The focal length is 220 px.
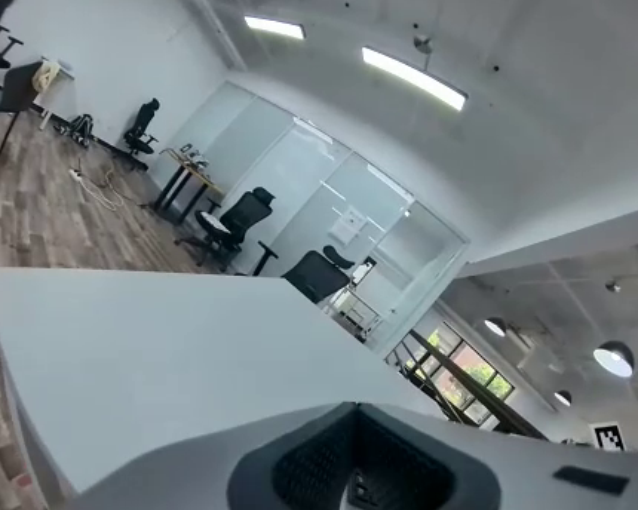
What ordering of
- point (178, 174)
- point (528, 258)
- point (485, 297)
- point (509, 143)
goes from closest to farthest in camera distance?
1. point (528, 258)
2. point (509, 143)
3. point (178, 174)
4. point (485, 297)

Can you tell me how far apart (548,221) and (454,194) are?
146.0 cm

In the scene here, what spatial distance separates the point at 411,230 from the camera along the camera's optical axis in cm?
288.0

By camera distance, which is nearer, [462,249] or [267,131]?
[462,249]

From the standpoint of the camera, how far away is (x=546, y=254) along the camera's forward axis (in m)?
1.227

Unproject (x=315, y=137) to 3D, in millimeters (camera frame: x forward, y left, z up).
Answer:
(3299, 87, 1769)

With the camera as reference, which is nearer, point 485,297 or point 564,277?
point 564,277

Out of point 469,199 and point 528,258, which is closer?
point 528,258

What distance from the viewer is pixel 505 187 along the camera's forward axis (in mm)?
2528

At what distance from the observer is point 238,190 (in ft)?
11.155

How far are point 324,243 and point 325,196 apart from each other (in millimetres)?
661

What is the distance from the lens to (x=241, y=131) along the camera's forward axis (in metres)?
3.641

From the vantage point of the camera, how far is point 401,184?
2.851 metres

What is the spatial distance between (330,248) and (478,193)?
2253 mm

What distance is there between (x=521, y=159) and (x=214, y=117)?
16.016 feet

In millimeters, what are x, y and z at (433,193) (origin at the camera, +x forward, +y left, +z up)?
(2761, -1494, 868)

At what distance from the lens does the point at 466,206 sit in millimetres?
2632

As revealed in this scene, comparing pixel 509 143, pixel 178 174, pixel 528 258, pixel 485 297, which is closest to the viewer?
pixel 528 258

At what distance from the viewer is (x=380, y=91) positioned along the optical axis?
3016 mm

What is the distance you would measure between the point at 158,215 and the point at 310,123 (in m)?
2.514

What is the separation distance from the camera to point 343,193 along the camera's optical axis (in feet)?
9.900

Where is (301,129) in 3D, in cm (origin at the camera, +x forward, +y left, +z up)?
(337.9, 29.5, 193.4)

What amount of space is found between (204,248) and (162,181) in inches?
81.84
